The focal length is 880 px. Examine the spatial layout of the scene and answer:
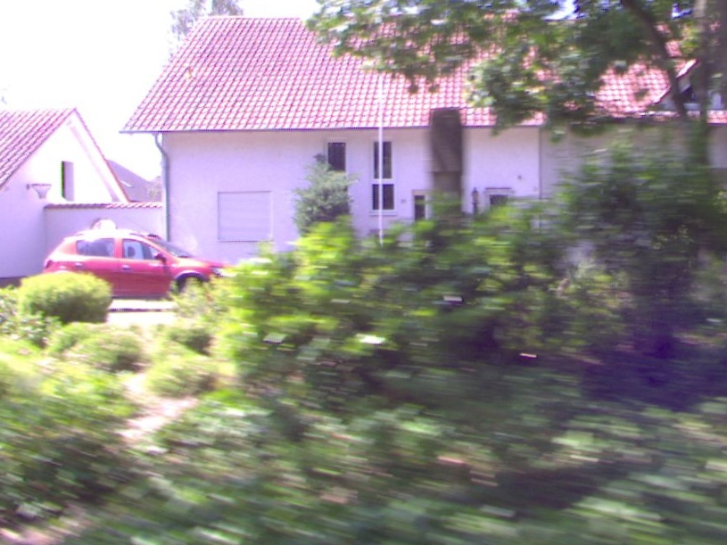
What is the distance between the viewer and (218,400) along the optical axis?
6.44 m

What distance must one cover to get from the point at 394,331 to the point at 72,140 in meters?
22.9

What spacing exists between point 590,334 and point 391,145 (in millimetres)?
15567

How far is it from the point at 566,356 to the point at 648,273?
1.15 metres

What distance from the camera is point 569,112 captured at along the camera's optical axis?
12614mm

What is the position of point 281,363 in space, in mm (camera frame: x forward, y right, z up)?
(6390, -566, -624)

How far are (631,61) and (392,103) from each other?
11157mm

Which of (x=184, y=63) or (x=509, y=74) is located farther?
(x=184, y=63)

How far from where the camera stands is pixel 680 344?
8.44 meters

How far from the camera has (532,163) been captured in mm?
23250

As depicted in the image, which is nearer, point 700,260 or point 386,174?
point 700,260

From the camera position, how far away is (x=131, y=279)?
60.1 feet

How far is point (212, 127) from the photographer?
23.6 meters

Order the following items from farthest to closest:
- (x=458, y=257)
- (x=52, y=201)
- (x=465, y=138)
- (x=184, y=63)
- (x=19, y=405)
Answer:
(x=184, y=63) → (x=52, y=201) → (x=465, y=138) → (x=458, y=257) → (x=19, y=405)

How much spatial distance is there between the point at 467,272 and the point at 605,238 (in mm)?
2219

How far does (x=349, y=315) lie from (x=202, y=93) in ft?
66.2

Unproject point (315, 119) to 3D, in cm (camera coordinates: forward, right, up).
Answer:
(2356, -123, 392)

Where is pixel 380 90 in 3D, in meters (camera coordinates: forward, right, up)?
(24.75, 0.52, 4.94)

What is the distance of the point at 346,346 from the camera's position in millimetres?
6113

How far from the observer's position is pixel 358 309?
6192 mm

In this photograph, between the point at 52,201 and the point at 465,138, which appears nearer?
the point at 465,138

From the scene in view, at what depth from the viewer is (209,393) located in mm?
6695

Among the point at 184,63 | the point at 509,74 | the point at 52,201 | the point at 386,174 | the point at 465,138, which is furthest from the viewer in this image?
the point at 184,63
